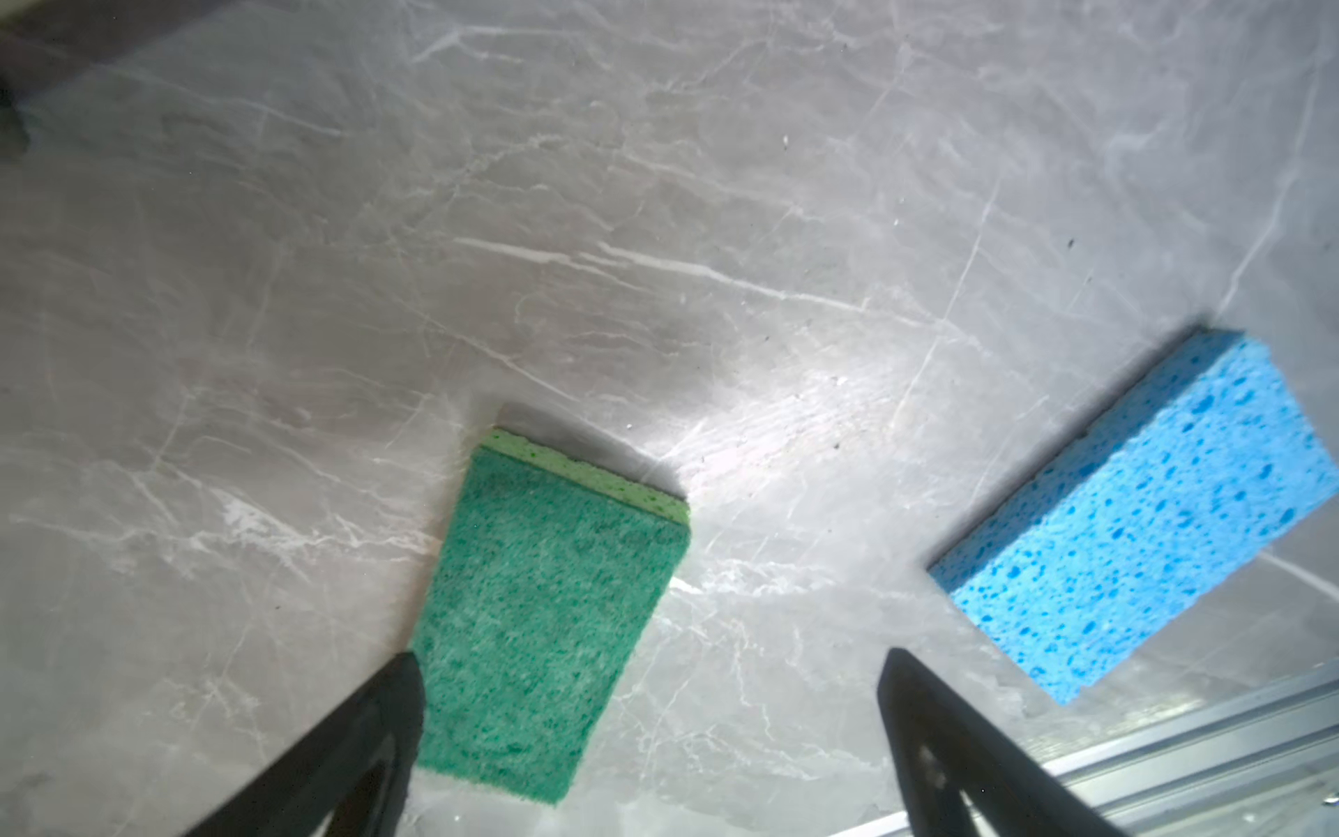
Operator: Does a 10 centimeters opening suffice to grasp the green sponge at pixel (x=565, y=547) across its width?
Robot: Yep.
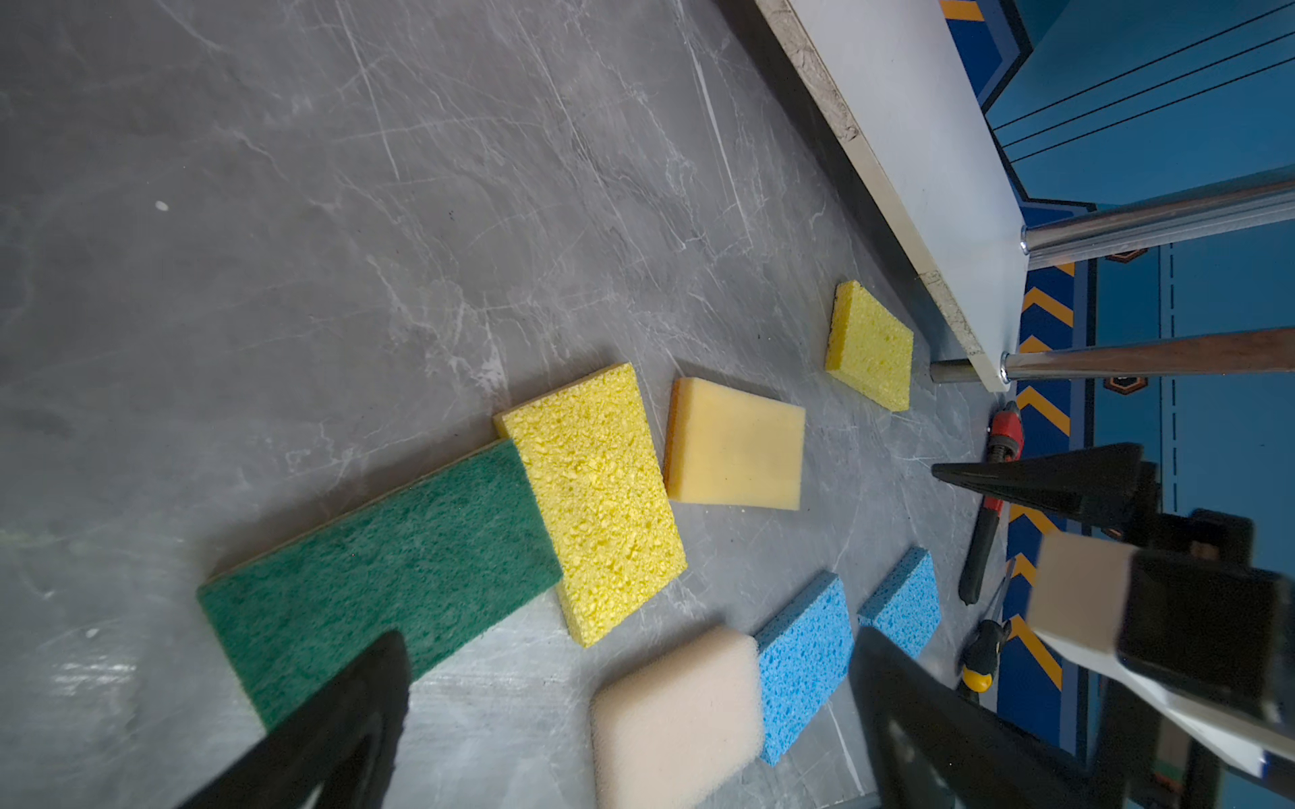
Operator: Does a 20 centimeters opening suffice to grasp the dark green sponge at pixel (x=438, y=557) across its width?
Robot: Yep.
